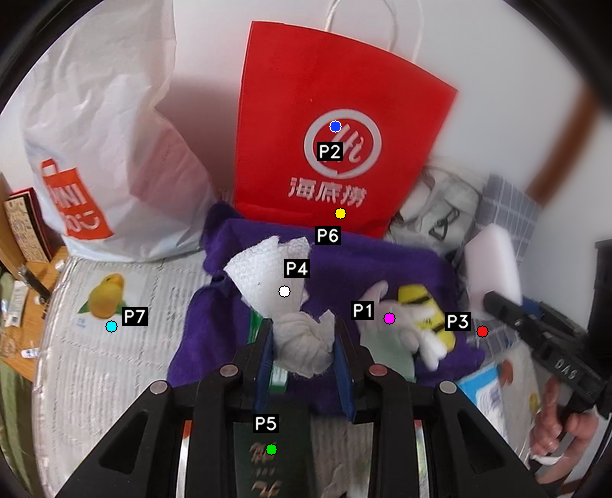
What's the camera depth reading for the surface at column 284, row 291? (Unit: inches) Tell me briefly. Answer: I'd say 5.1 inches.
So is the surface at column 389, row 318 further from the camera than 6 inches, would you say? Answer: Yes
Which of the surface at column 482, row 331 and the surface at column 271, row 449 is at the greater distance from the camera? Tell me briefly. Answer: It would be the surface at column 482, row 331.
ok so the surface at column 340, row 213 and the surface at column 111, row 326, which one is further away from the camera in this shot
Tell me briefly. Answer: The surface at column 340, row 213 is the farther one.
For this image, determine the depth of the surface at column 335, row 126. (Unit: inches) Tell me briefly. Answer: It's roughly 8.2 inches from the lens.
